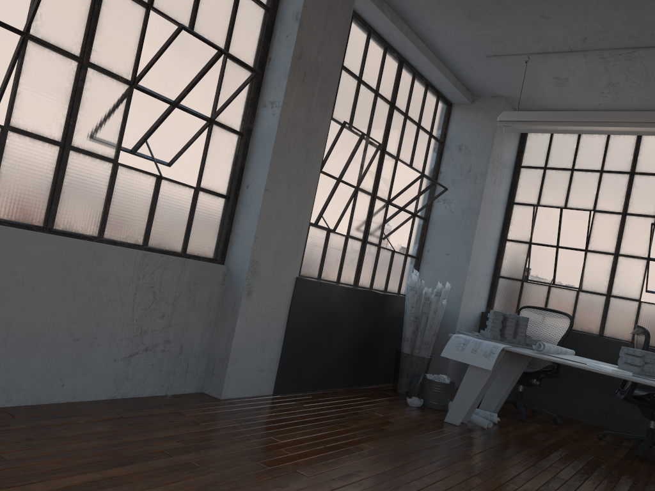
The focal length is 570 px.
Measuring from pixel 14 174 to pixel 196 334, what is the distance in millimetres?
1515

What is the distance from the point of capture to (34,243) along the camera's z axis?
2.82 meters

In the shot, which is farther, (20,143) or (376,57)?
(376,57)

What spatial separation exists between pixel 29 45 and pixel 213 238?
1.60 meters

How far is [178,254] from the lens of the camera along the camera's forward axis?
11.9 feet

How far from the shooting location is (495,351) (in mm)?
4269

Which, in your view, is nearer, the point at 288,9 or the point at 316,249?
the point at 288,9

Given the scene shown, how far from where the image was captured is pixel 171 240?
359 centimetres

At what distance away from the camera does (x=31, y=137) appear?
279cm

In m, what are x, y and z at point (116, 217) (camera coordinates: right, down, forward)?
(-1.21, -0.25, 3.26)

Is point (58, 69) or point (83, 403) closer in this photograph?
point (58, 69)

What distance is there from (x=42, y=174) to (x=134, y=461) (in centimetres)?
150

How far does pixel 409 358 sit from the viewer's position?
5.33 m

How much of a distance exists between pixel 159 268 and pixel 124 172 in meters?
0.61

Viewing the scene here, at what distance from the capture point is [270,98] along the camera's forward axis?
3.93 meters

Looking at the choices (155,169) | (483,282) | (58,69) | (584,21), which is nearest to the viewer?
(58,69)

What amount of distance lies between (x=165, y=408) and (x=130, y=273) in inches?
32.3

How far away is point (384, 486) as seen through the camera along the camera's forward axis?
2809 mm

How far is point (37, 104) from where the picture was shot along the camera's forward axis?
9.19ft

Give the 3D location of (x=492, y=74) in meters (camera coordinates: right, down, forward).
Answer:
(1.66, -1.87, 5.68)

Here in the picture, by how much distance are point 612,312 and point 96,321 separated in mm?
5221

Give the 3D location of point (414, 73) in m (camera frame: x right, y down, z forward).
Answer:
(0.88, -1.90, 5.73)

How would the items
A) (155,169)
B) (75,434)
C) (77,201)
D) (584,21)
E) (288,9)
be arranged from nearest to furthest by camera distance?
1. (75,434)
2. (77,201)
3. (288,9)
4. (584,21)
5. (155,169)
